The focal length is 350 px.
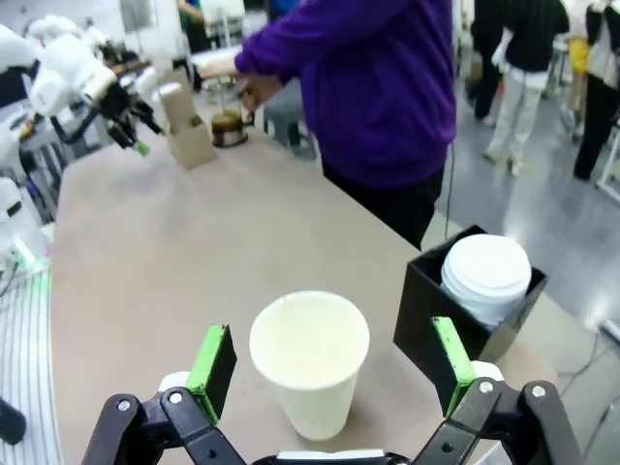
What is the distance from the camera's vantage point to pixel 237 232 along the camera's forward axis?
61.0 cm

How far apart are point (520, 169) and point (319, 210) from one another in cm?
241.5

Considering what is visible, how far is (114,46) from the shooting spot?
1847 millimetres

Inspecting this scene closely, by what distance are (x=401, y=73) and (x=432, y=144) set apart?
159 millimetres

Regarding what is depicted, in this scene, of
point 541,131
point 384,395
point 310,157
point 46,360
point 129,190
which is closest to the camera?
point 384,395

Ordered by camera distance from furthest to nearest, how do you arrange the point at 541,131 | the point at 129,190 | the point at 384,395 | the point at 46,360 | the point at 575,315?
the point at 541,131, the point at 575,315, the point at 129,190, the point at 46,360, the point at 384,395

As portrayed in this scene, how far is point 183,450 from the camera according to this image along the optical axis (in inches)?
12.86

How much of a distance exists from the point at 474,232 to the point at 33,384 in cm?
83.2

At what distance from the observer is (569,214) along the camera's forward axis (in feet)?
6.293

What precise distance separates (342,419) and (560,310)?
5.199 ft

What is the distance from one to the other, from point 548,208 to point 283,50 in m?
2.156

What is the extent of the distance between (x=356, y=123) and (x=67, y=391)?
68.2cm

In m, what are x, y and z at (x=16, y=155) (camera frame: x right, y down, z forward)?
(-1.950, -0.564, 1.710)

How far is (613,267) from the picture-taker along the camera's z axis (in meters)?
1.511

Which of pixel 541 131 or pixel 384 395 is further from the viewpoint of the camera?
pixel 541 131

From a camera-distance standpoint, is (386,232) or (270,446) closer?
(270,446)

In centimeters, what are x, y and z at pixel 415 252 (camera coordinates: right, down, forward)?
(16.7, 1.9, 54.4)

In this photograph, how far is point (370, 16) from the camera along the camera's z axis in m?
0.488

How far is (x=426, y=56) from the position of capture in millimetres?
569

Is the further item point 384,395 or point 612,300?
point 612,300

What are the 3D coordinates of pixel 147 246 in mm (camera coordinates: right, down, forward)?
(-297, 12, 601)

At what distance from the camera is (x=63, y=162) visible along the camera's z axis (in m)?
2.097

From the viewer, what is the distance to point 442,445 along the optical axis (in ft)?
0.223
